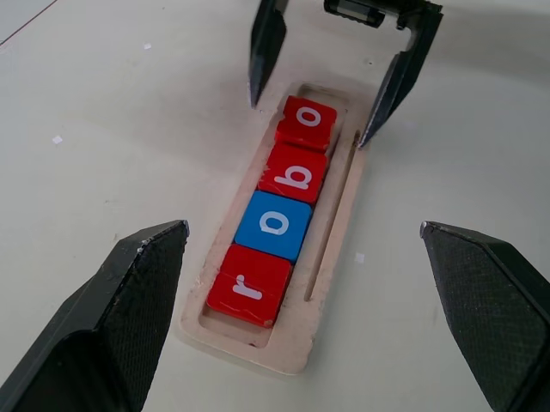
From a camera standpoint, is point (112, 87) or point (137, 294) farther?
point (112, 87)

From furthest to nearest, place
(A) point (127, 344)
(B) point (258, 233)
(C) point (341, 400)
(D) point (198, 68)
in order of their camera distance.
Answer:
1. (D) point (198, 68)
2. (B) point (258, 233)
3. (C) point (341, 400)
4. (A) point (127, 344)

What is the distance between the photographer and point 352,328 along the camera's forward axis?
0.153 metres

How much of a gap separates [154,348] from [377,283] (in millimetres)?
115

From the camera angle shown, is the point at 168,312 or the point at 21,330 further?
the point at 21,330

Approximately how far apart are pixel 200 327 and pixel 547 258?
0.172 meters

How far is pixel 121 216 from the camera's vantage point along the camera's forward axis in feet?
0.596

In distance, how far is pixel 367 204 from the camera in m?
0.182

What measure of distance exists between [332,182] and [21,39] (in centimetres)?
25.0

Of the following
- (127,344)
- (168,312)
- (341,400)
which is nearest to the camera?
(127,344)

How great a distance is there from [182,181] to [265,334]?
0.096 m

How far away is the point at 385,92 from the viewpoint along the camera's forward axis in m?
0.178

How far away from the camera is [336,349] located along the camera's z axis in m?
0.149

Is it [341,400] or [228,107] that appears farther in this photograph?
[228,107]

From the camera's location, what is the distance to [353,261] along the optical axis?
0.168 metres

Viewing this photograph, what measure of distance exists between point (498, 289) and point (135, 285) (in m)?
0.074

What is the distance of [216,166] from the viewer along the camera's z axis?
0.645ft

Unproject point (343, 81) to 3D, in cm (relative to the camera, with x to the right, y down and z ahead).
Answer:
(4.5, -8.3, 22.3)

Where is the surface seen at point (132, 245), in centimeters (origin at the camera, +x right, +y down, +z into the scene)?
(-3.2, 0.9, 7.5)

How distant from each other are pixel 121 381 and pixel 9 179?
0.600ft

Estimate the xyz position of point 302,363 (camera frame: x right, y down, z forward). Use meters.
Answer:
(0.012, 0.066, 0.143)

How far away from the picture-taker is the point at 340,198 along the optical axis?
18.2 centimetres

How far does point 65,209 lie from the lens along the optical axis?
18.4 centimetres
